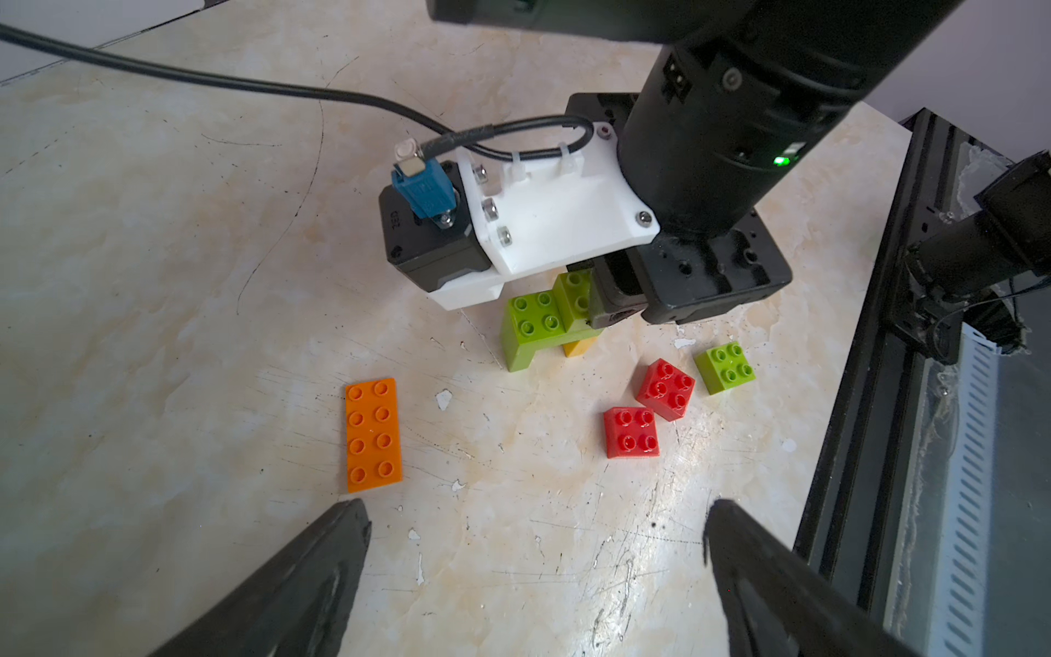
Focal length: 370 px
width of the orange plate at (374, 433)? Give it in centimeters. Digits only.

3.3

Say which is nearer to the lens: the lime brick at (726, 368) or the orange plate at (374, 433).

orange plate

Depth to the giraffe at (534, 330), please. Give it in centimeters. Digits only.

23.4

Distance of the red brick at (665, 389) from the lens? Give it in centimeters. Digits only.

27.1

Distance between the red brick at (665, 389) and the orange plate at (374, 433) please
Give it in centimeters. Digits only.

20.5

